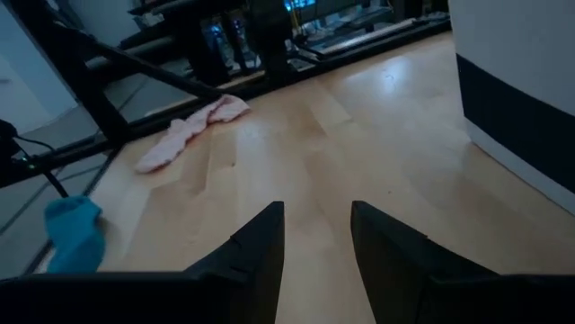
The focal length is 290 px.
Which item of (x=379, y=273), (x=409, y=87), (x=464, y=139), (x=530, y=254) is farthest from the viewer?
(x=409, y=87)

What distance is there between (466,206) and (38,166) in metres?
0.764

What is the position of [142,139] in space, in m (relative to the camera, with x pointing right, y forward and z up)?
(-0.301, 0.597, 0.048)

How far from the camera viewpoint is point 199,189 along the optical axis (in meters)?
0.376

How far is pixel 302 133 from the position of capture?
41.9cm

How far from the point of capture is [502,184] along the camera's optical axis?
246 millimetres

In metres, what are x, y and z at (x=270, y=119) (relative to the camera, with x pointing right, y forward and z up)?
(-0.030, 0.492, 0.073)

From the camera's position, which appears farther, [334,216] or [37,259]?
[37,259]

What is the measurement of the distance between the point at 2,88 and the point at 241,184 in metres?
4.670

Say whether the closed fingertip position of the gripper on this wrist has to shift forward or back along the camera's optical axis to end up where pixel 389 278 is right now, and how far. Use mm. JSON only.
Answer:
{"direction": "back", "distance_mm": 35}

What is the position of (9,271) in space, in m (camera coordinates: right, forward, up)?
(-0.333, 0.345, -0.129)

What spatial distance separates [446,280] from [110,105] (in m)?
0.662

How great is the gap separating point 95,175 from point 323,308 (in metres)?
0.489

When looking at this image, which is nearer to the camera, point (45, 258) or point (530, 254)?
point (530, 254)

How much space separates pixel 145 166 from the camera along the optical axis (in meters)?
0.463

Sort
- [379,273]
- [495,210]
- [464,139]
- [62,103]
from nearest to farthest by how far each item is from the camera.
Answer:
[379,273]
[495,210]
[464,139]
[62,103]

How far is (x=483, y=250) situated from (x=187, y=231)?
0.271 meters

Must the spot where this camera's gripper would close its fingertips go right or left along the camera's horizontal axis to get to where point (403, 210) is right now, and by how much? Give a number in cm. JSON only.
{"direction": "right", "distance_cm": 9.0}

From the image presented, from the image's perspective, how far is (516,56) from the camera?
0.652 feet

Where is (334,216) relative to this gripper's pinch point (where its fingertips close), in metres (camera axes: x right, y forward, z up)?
(0.032, 0.162, -0.031)

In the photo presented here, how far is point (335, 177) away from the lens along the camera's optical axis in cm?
31.8

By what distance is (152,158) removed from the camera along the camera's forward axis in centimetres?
47.7

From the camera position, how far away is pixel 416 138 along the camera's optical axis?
334 millimetres

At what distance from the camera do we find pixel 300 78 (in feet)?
1.975

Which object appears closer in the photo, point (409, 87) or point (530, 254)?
point (530, 254)

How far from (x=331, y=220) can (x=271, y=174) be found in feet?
0.372

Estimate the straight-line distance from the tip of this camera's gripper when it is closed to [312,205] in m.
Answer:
0.184
